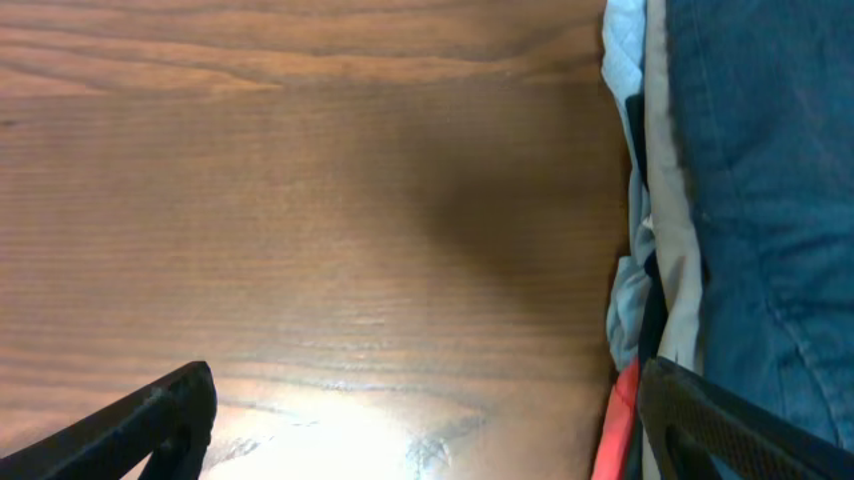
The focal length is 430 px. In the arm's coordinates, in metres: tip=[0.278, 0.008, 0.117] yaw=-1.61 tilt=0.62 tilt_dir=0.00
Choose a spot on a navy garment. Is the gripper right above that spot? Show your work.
Navy garment: pixel (761, 51)
Spot straight below the gripper: (429, 355)
Gap right in the picture ~ 0.157 m
Gap up in the picture ~ 0.144 m
Picture right, in the arm's axes = (cos(yaw), sin(yaw)) = (cos(-1.61), sin(-1.61)) = (-0.039, -0.999)
Picture up, in the arm's axes = (-sin(yaw), cos(yaw)) = (0.999, -0.039)
Move = gap right * picture right + gap up * picture up = 0.157 * (-0.039, -0.999) + 0.144 * (0.999, -0.039) = (0.138, -0.162) m
New position = tip + move = (0.278, 0.008) + (0.138, -0.162) = (0.416, -0.154) m
Length of the move = sqrt(0.138**2 + (-0.162)**2) = 0.213 m
Lined up (within 0.02 m)? 0.213 >= 0.02, so no
